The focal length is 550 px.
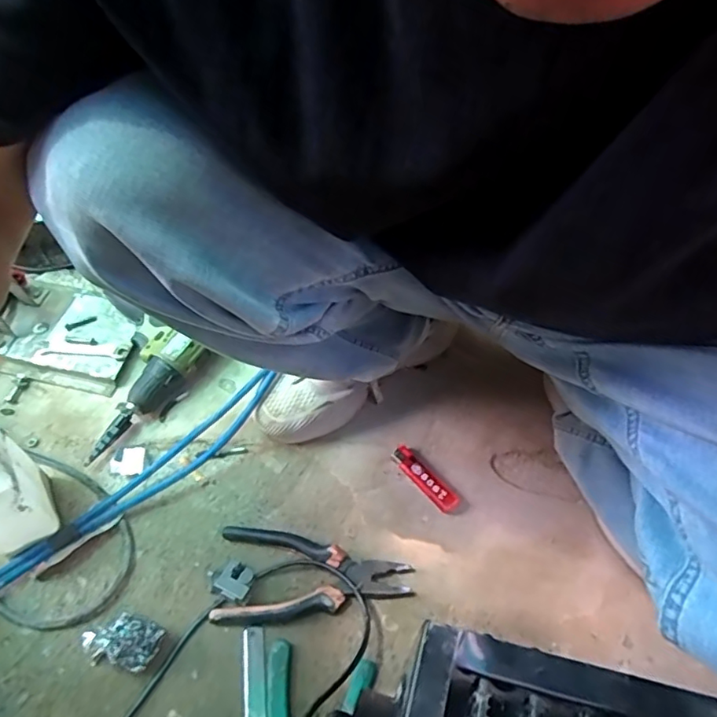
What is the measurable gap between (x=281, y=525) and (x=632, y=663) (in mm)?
352

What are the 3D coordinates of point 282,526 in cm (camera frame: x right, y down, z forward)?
(-8.1, 17.8, 58.8)

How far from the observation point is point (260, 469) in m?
0.621

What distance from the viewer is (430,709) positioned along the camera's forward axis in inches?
11.75

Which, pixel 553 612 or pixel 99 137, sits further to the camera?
pixel 553 612

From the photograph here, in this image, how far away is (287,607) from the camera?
0.526 metres

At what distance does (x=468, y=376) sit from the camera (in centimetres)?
68.4

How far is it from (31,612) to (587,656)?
1.715ft

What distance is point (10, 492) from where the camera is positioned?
0.488 m

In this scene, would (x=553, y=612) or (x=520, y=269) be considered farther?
(x=553, y=612)

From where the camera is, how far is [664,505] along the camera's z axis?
0.310 meters

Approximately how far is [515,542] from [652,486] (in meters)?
0.272

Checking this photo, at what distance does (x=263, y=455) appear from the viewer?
632mm

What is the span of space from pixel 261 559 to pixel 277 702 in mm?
125

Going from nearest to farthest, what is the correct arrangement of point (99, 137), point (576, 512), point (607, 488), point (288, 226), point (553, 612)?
1. point (99, 137)
2. point (288, 226)
3. point (607, 488)
4. point (553, 612)
5. point (576, 512)

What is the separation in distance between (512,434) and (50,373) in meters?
0.564

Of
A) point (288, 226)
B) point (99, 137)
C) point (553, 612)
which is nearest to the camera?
point (99, 137)

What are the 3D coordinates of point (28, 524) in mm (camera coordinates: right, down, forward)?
(-323, 162, 534)

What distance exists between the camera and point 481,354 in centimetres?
69.8

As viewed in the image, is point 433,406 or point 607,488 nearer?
point 607,488

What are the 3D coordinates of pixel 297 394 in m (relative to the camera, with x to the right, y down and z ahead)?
(-0.069, 0.040, 0.617)

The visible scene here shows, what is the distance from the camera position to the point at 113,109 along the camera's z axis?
0.803 feet

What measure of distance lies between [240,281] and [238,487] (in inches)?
14.34
